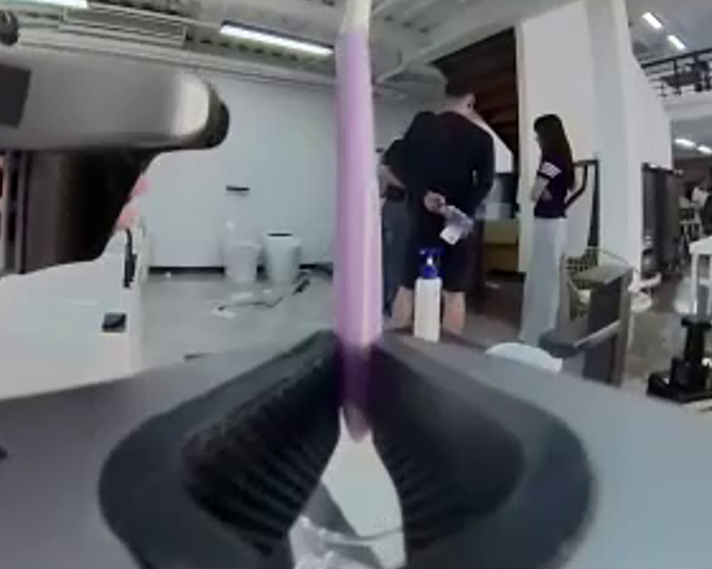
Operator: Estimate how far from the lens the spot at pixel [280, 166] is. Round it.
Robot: 448 centimeters.
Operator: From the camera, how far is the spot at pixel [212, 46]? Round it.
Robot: 364 centimeters.
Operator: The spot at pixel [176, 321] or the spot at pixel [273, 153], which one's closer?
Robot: The spot at pixel [176, 321].
